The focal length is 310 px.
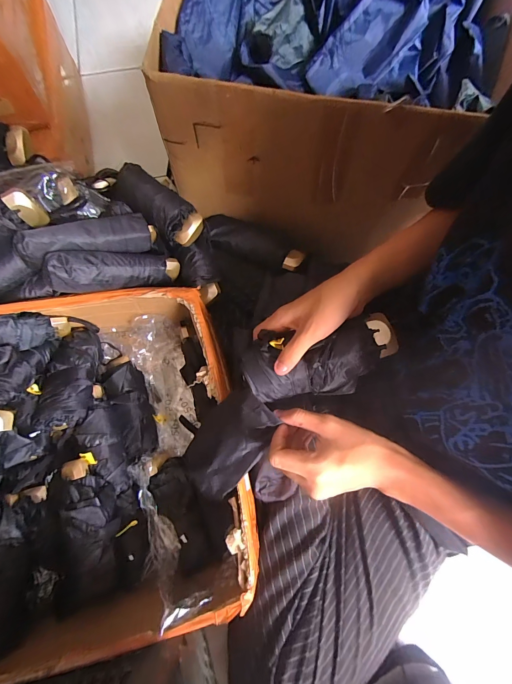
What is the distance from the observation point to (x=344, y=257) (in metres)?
0.495

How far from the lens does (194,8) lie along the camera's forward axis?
399 millimetres

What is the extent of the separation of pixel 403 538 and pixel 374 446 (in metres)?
0.192

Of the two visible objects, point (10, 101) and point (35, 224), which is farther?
point (10, 101)

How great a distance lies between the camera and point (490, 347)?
24.5cm

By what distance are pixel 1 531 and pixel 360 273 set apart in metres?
0.513

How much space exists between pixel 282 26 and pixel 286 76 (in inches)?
2.69

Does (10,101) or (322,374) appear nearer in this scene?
(322,374)

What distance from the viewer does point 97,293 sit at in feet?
1.380

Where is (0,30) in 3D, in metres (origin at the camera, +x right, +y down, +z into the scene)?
(-0.364, -0.443, 0.434)

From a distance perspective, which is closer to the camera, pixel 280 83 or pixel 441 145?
pixel 441 145

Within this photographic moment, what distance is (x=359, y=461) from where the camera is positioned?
11.09 inches

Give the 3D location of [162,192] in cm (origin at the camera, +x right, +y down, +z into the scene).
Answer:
(-13.7, -21.8, 44.6)

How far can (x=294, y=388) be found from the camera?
0.329 metres

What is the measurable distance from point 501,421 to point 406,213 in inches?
12.80

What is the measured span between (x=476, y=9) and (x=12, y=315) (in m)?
0.751

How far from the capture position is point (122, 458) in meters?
0.460

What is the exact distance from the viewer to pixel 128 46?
968mm

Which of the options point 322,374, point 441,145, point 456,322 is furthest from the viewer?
point 441,145

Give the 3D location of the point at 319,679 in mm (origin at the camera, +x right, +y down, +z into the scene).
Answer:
(69, 366, 331)

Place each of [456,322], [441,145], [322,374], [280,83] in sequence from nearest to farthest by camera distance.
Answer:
[456,322] < [322,374] < [441,145] < [280,83]

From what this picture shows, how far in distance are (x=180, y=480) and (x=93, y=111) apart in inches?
33.72

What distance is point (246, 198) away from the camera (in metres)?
0.467
